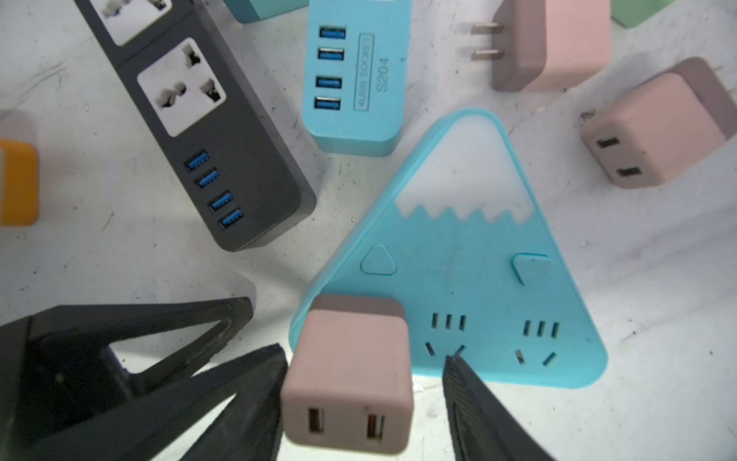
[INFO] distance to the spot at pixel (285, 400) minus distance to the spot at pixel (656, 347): -7.4 cm
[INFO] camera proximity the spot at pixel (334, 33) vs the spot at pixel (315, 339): the spot at pixel (315, 339)
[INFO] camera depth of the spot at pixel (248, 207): 12.7 cm
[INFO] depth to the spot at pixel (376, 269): 11.6 cm
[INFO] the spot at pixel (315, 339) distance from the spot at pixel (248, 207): 7.0 cm
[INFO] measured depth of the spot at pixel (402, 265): 11.5 cm
